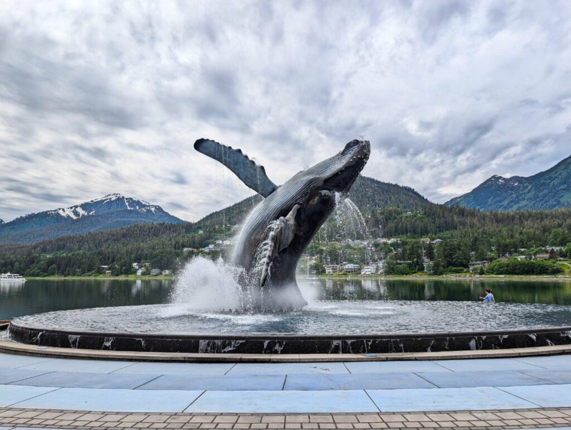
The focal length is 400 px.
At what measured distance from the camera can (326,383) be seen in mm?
7027

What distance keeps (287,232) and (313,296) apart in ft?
73.2

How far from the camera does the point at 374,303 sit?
23.7 meters

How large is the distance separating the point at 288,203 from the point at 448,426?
11484mm

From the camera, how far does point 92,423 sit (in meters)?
5.12

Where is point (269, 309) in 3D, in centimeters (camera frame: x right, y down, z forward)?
(-68, 405, 1716)

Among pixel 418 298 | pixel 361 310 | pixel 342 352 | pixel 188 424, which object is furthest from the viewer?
pixel 418 298

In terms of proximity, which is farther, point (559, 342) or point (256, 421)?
point (559, 342)

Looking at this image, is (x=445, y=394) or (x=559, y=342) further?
(x=559, y=342)

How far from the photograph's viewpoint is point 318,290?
6300 centimetres

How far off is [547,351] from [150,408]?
9123 millimetres

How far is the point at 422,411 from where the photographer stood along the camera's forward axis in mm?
5520

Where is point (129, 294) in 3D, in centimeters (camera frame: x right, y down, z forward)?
(-2477, 1263, 6353)

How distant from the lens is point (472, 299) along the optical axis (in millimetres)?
46125

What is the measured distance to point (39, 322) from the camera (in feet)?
48.8

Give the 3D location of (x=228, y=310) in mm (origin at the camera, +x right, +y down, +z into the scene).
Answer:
(-2494, 4226, 17672)

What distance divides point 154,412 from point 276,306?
1203cm

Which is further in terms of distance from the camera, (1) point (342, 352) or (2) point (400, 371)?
(1) point (342, 352)

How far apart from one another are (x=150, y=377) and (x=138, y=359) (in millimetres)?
1826

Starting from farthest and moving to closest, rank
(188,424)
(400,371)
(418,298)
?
(418,298), (400,371), (188,424)

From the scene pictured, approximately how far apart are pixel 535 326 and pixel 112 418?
12.3 meters

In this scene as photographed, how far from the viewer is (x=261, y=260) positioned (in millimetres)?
14086

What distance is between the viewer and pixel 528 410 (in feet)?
18.1
